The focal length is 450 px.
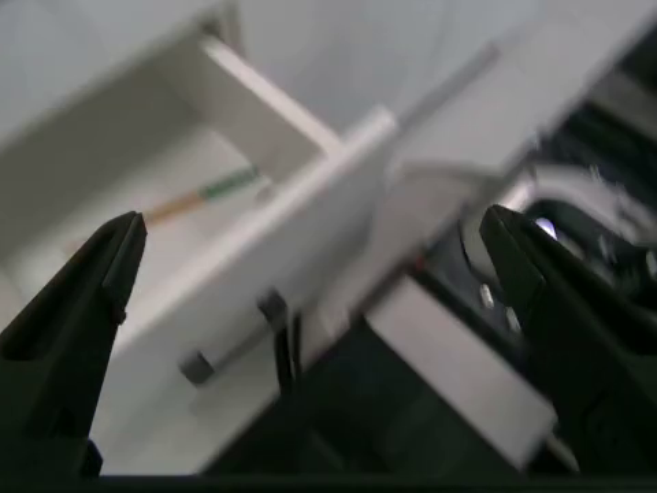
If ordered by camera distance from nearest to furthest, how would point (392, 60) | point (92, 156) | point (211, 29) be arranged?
point (211, 29), point (92, 156), point (392, 60)

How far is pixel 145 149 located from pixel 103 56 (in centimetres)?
21.0

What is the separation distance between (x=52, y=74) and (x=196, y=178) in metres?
0.222

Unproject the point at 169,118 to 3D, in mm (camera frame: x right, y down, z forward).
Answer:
(-196, -157, 532)

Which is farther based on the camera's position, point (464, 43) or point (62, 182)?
point (464, 43)

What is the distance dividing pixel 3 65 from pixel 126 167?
24.4 cm

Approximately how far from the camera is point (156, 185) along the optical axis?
498 millimetres

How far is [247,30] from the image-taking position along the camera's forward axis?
1.337 feet

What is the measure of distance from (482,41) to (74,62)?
823 millimetres

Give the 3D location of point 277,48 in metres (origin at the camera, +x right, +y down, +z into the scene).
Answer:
(-0.053, -0.202, 0.455)

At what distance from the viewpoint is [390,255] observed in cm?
66.1

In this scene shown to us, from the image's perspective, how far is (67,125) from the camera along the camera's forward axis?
515mm

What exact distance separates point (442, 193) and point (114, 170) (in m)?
0.484

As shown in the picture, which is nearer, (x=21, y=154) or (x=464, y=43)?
(x=21, y=154)

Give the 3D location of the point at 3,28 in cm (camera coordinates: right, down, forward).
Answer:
(-19.5, -13.1, 25.0)

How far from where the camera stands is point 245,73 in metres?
0.408

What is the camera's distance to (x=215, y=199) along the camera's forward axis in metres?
0.499

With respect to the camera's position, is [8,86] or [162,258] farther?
[162,258]

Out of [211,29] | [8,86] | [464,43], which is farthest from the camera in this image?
[464,43]

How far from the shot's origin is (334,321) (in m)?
0.613

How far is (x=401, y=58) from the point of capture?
68.8 cm

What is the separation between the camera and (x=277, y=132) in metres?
0.425

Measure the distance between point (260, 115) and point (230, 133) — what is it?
0.295 ft
